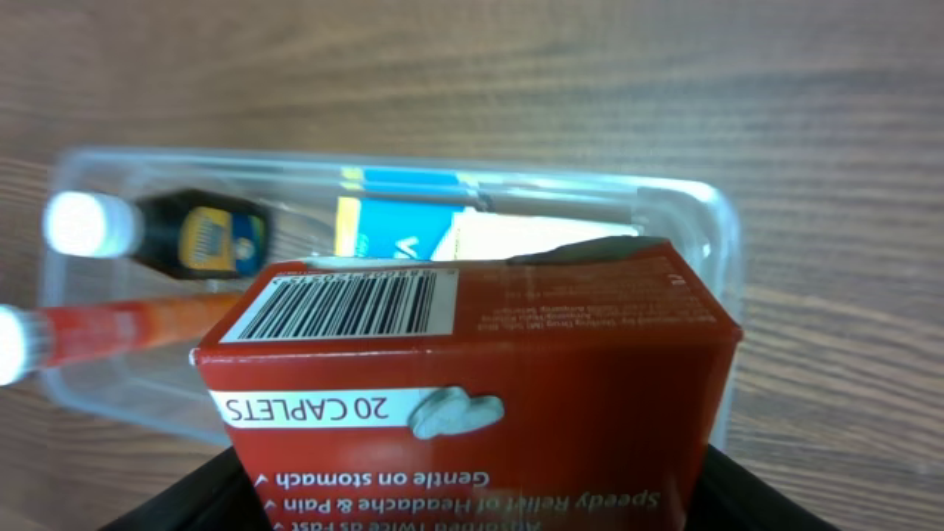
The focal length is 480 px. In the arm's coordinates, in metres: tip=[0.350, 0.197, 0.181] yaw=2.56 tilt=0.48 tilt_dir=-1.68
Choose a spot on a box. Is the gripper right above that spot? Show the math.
Box: pixel (460, 396)
Going straight down, the gripper lands at: (466, 439)
Offset right in the image ≈ 0.008 m
Offset up in the image ≈ 0.019 m
Image right, in the arm's axes = (cos(yaw), sin(yaw)) = (cos(2.56), sin(2.56)) = (-0.836, 0.549)
Image up, in the arm's axes = (-sin(yaw), cos(yaw)) = (-0.549, -0.836)
Move = offset right × image right + offset up × image up = 0.008 × (-0.836, 0.549) + 0.019 × (-0.549, -0.836) = (-0.017, -0.011) m
New position = tip + move = (0.350, 0.197) + (-0.017, -0.011) = (0.333, 0.186) m
Length of the move = √((-0.017)² + (-0.011)²) = 0.02025 m
Lined up (within 0.02 m)? 0.02025 ≥ 0.02, so no
